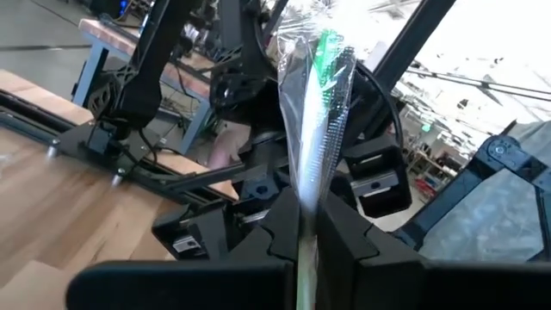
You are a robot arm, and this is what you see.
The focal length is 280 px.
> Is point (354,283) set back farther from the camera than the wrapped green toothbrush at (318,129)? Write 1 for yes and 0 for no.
0
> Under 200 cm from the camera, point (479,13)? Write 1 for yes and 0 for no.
0
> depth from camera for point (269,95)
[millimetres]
Maybe 270 mm.
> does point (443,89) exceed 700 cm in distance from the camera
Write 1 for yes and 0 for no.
0
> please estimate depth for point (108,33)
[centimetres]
126.5 cm, roughly.
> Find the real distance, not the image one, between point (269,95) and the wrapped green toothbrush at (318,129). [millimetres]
~184 mm
